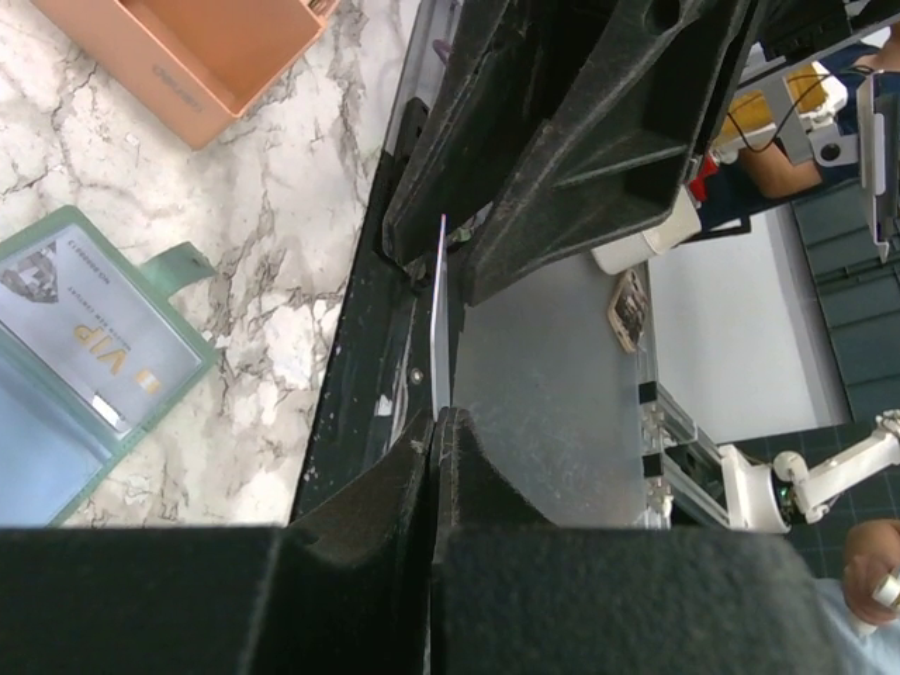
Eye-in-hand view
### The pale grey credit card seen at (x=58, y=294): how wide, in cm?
5.5

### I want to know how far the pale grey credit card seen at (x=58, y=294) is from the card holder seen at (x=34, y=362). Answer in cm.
3.4

